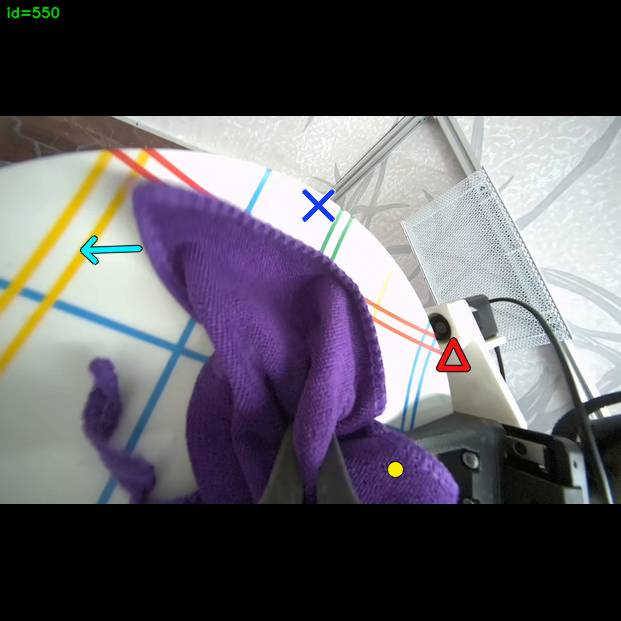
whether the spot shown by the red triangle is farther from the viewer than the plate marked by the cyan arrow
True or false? True
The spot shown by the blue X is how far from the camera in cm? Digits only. 11.5
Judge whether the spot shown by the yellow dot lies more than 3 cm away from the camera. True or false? True
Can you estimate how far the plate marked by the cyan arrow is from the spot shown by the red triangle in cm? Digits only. 20.2
